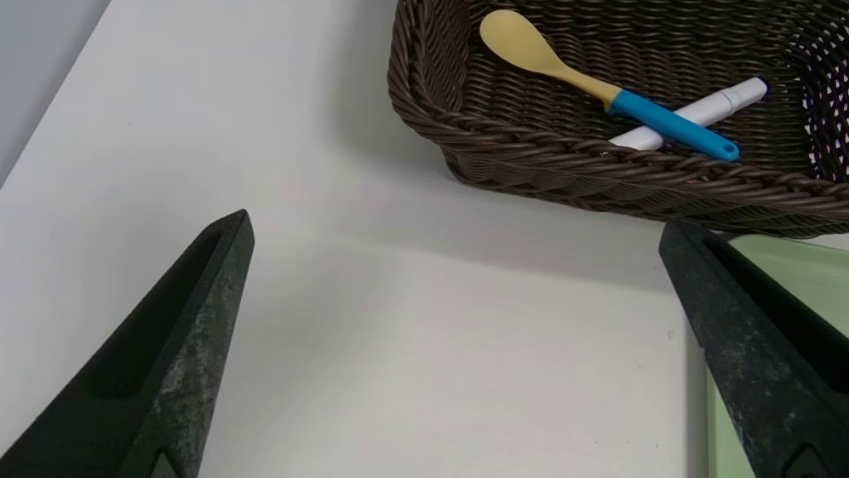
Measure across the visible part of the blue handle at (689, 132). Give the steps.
True span ≈ 7.7 cm
Edges: (614, 99), (738, 155)
Apparent span = sqrt((738 - 614)^2 + (155 - 99)^2) = 136 px
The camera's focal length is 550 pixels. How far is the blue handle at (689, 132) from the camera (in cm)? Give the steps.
Depth = focal length * true span / apparent span = 550 * 7.7 / 136 = 31.1 cm
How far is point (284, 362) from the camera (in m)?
0.296
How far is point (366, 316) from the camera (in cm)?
30.7
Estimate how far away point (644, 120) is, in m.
0.330
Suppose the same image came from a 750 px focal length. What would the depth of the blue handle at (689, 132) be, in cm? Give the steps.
Depth = focal length * true span / apparent span = 750 * 7.7 / 136 = 42.5 cm
